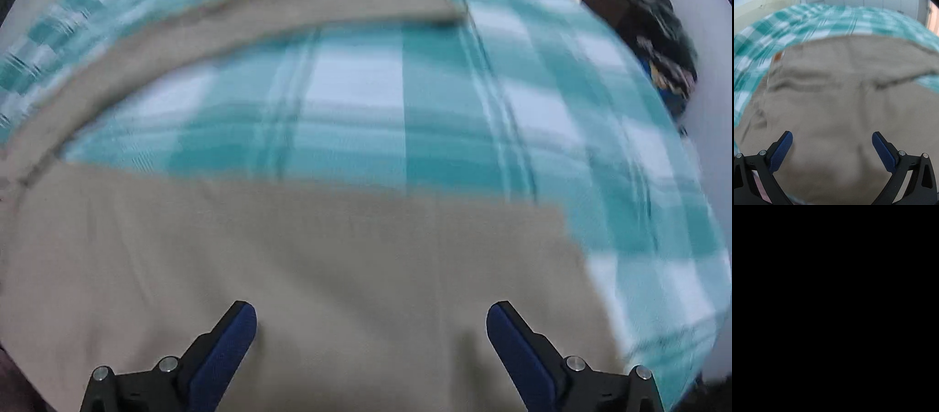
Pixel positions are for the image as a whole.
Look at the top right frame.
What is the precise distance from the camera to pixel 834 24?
1.206 feet

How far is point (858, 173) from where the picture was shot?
100 millimetres

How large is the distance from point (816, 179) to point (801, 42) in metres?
0.387

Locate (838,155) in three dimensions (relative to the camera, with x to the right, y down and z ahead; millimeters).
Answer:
(4, 71, 117)

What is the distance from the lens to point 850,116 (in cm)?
14.3

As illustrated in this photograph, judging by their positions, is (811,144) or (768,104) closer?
(811,144)

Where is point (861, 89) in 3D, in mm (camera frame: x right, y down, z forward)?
(44, -22, 162)

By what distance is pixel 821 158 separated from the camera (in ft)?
0.380

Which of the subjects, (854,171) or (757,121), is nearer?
(854,171)

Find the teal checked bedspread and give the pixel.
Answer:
[746,63]

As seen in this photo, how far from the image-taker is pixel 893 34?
0.971ft

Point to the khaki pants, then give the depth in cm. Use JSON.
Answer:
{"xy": [840, 102], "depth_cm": 15.5}

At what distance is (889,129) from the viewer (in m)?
0.131

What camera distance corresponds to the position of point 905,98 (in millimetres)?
154

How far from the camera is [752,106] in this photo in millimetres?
161

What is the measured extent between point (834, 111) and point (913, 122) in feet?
0.471

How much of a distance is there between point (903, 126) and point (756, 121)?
0.268m

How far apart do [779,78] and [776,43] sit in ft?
1.012

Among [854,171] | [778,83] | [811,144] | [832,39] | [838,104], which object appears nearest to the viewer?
[854,171]
